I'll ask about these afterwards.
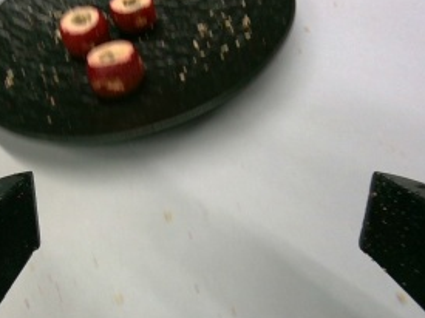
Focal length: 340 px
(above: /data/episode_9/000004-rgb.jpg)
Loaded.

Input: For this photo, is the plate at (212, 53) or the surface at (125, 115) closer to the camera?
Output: The surface at (125, 115).
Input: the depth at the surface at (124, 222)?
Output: About 0.149 meters.
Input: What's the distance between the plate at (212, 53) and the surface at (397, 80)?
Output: About 0.097 meters.
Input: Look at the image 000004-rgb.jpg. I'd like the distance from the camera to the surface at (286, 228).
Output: About 0.144 meters.
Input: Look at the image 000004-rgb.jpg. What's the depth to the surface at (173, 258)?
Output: About 0.139 meters.
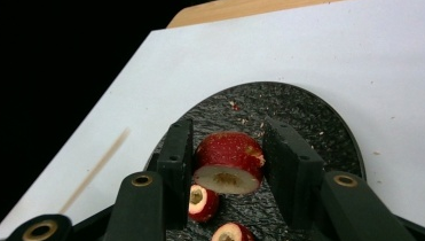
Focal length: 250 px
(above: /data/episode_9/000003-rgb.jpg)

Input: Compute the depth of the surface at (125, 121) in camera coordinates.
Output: About 0.417 meters.
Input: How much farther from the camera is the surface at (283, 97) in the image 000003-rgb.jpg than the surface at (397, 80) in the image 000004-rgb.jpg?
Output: 0.042 meters.
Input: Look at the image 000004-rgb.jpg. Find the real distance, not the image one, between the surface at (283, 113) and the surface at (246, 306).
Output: About 0.096 meters.
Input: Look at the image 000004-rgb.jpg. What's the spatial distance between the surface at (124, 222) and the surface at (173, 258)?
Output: About 0.029 meters.
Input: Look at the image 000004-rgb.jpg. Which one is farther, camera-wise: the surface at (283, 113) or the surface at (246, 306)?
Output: The surface at (283, 113).
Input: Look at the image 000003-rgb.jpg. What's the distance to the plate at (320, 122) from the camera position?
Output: About 0.193 meters.
